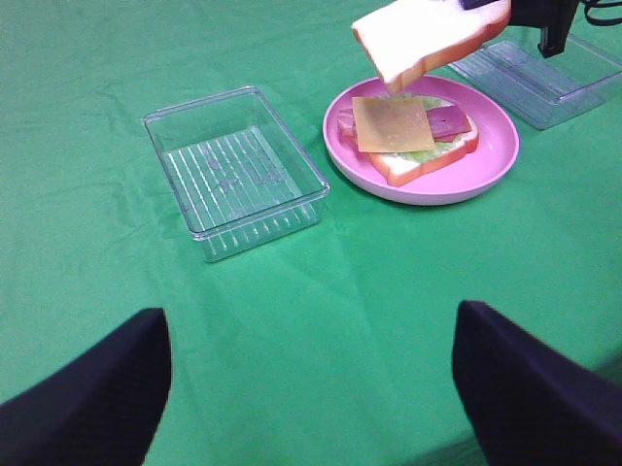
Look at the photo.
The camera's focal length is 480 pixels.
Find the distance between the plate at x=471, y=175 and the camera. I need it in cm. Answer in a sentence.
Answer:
By my estimate, the plate is 51.6 cm from the camera.
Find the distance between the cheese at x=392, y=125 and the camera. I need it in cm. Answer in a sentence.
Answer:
By my estimate, the cheese at x=392, y=125 is 52.7 cm from the camera.
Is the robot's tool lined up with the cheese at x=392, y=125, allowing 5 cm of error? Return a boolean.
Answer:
False
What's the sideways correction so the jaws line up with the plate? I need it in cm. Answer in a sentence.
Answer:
For the fingers to line up with the plate, the hand should shift 18.0 cm to the right.
